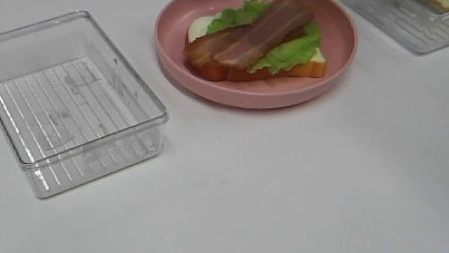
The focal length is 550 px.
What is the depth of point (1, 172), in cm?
49.5
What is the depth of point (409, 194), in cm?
46.0
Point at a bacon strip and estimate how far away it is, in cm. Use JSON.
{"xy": [238, 51], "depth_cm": 54.4}
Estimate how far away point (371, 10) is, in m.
0.627
